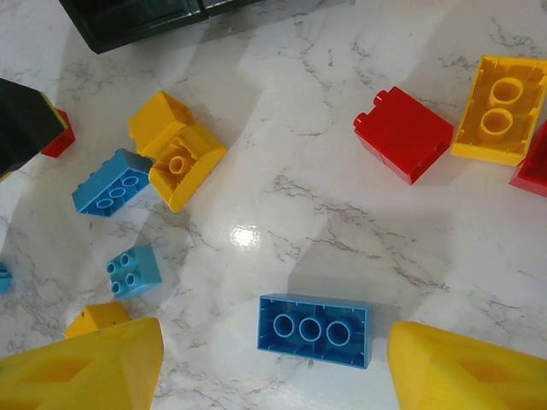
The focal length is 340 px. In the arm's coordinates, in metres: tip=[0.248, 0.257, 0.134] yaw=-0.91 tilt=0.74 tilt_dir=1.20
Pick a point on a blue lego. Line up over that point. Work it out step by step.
Blue lego: at (323, 329)
Where the gripper would land: (354, 304)
Gap right in the picture ≈ -0.018 m
Gap up in the picture ≈ -0.014 m
Picture right, in the arm's axes = (cos(yaw), sin(yaw)) = (cos(-0.91), sin(-0.91)) = (0.614, -0.790)
Picture up, in the arm's axes = (-sin(yaw), cos(yaw)) = (0.790, 0.614)
Move = gap right · picture right + gap up · picture up = -0.018 · (0.614, -0.790) + (-0.014) · (0.790, 0.614) = (-0.022, 0.006) m
Target = tip + move = (0.248, 0.257) + (-0.022, 0.006) = (0.226, 0.263) m
Distance to move = √((-0.022)² + 0.006²) = 0.023 m
Lined up before moving (within 0.02 m)? 0.023 ≥ 0.02, so no
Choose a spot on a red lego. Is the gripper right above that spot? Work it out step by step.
Red lego: at (403, 132)
Where the gripper would land: (354, 304)
Gap right in the picture ≈ 0.032 m
Gap up in the picture ≈ 0.088 m
Picture right, in the arm's axes = (cos(yaw), sin(yaw)) = (cos(-0.91), sin(-0.91)) = (0.614, -0.790)
Picture up, in the arm's axes = (-sin(yaw), cos(yaw)) = (0.790, 0.614)
Move = gap right · picture right + gap up · picture up = 0.032 · (0.614, -0.790) + 0.088 · (0.790, 0.614) = (0.089, 0.029) m
Target = tip + move = (0.248, 0.257) + (0.089, 0.029) = (0.337, 0.286) m
Distance to move = √(0.089² + 0.029²) = 0.094 m
Lined up (within 0.02 m)? 0.094 ≥ 0.02, so no
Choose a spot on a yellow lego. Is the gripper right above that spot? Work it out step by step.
Yellow lego: at (494, 132)
Where the gripper would land: (354, 304)
Gap right in the picture ≈ 0.073 m
Gap up in the picture ≈ 0.084 m
Picture right, in the arm's axes = (cos(yaw), sin(yaw)) = (cos(-0.91), sin(-0.91)) = (0.614, -0.790)
Picture up, in the arm's axes = (-sin(yaw), cos(yaw)) = (0.790, 0.614)
Move = gap right · picture right + gap up · picture up = 0.073 · (0.614, -0.790) + 0.084 · (0.790, 0.614) = (0.111, -0.006) m
Target = tip + move = (0.248, 0.257) + (0.111, -0.006) = (0.359, 0.251) m
Distance to move = √(0.111² + (-0.006)²) = 0.111 m
Lined up (within 0.02 m)? 0.111 ≥ 0.02, so no
